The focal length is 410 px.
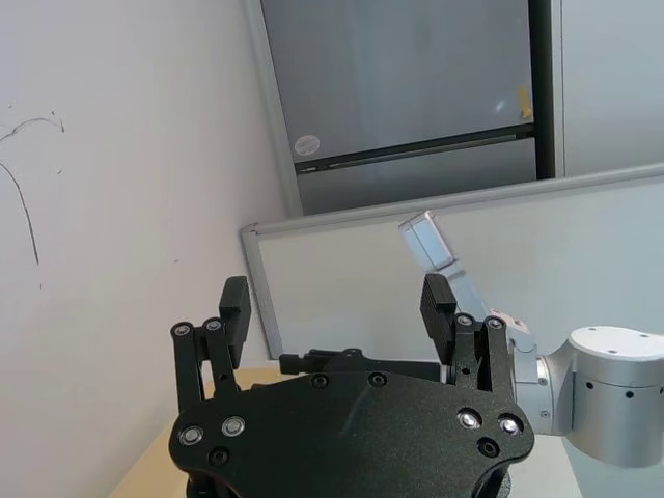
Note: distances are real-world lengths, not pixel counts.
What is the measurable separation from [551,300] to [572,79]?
52.9cm

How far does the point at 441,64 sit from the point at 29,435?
1096 mm

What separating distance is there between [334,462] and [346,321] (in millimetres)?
776

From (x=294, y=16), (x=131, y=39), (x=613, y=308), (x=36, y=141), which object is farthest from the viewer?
(x=294, y=16)

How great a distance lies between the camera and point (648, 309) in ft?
2.598

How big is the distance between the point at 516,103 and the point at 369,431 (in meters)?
1.145

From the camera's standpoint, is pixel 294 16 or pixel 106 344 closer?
pixel 106 344

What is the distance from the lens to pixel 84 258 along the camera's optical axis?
0.452 m

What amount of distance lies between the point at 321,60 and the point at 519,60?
0.505 meters

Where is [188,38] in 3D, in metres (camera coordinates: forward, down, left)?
(0.670, -0.351, 0.236)

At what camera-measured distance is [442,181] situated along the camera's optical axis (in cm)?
113.6

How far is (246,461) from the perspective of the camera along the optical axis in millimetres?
99

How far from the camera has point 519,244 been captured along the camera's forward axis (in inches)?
31.16

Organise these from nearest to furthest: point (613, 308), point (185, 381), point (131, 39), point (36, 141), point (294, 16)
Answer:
point (185, 381) → point (36, 141) → point (131, 39) → point (613, 308) → point (294, 16)

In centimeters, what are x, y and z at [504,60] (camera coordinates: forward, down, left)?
(102.8, -48.3, -44.1)

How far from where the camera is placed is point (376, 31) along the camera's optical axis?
1.043m

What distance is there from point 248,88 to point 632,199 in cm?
81.0

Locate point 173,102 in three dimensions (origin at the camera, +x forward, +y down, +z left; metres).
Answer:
(0.621, -0.227, 0.240)

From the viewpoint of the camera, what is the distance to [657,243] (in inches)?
29.74

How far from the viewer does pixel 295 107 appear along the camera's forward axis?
3.662 feet

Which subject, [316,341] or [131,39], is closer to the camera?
[131,39]

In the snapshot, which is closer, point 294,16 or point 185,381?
point 185,381

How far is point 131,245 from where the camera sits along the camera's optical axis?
1.721ft
